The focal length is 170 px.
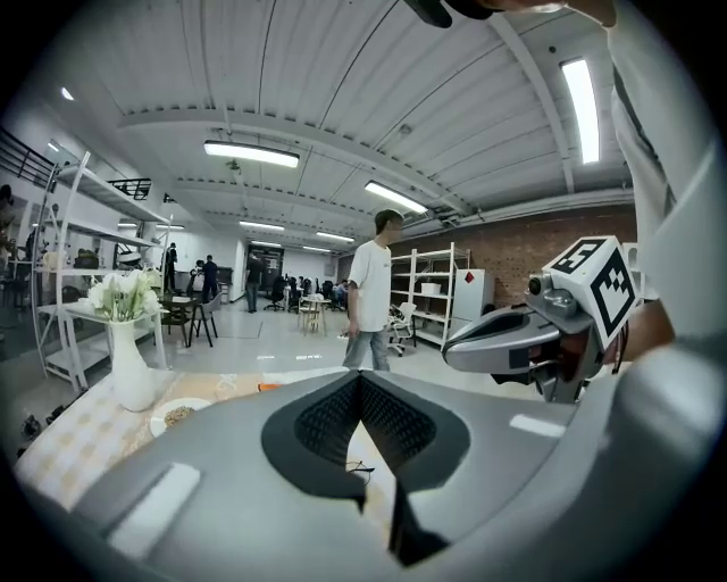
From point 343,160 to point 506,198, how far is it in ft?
9.981

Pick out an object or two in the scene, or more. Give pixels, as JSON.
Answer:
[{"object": "glasses", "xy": [359, 467]}]

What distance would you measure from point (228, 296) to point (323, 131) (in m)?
5.632

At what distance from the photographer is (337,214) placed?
3963 millimetres

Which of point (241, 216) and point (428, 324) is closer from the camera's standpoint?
point (428, 324)

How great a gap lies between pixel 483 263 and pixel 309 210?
13.889ft

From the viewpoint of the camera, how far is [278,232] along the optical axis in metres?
5.326

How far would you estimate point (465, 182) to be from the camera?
235.4 cm

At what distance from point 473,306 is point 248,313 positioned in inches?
209.25

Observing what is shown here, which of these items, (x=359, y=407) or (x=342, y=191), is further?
(x=342, y=191)

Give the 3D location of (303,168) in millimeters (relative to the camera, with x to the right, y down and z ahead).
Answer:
(-891, -2003, 2491)

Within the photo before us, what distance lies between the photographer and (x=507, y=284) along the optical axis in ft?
8.159

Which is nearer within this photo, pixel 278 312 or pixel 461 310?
pixel 461 310

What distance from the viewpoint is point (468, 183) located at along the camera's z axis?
92.84 inches

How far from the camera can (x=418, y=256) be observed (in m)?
3.690

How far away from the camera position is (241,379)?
0.424 meters

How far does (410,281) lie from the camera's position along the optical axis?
3744 mm

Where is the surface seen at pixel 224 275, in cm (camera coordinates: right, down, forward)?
(-440.0, -37.2, 485.9)
